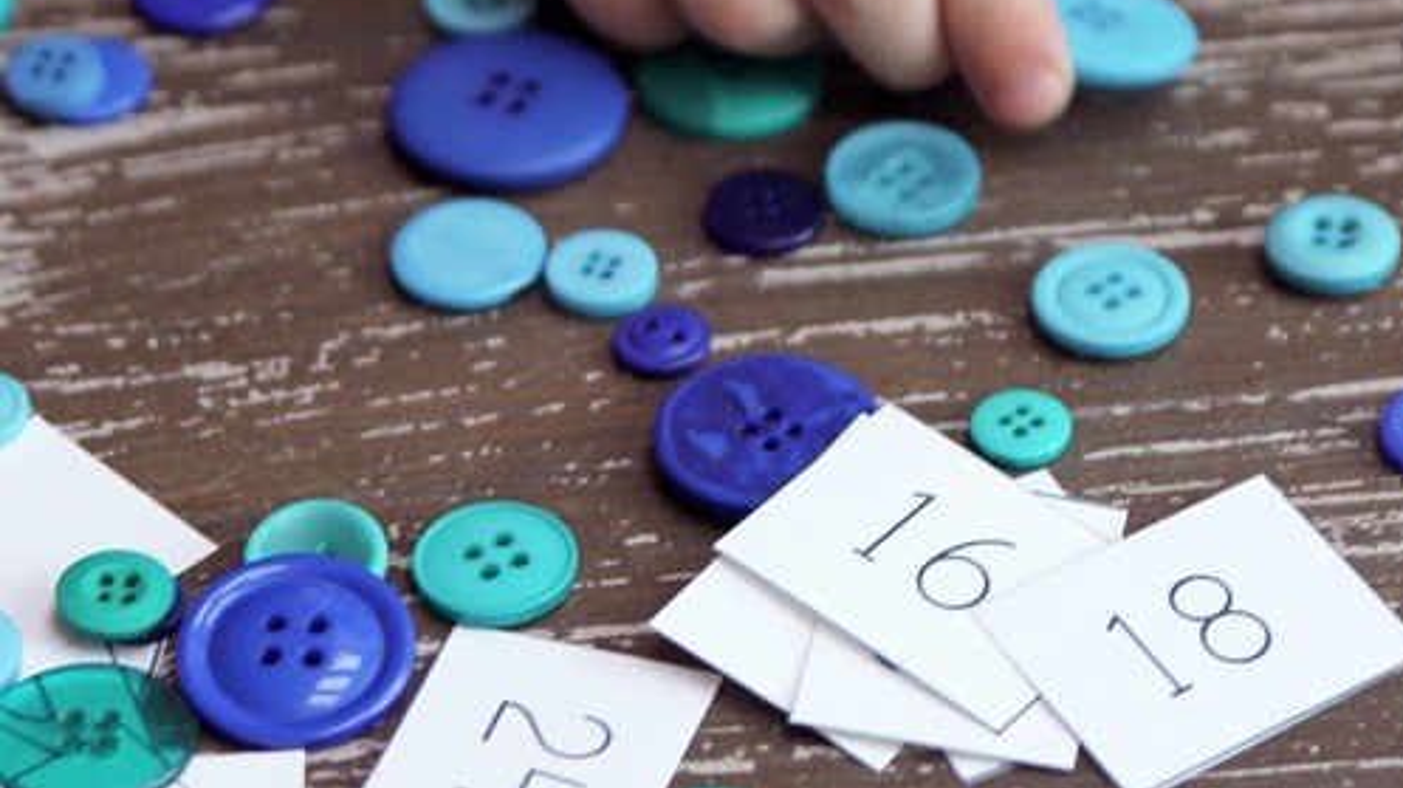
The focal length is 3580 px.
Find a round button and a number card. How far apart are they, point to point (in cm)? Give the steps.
Round button: at (297, 651), depth ≈ 41.5 cm
Number card: at (1201, 636), depth ≈ 42.4 cm
Difference in the image plane ≈ 10.5 cm
Depth difference = 42.4 - 41.5 = 0.9 cm
Total distance = sqrt(difference in the image plane^2 + depth difference^2) = sqrt(10.5^2 + 0.9^2) = 10.5 cm
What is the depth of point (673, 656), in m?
0.421
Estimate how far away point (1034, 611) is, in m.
0.424
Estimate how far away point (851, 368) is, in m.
0.457
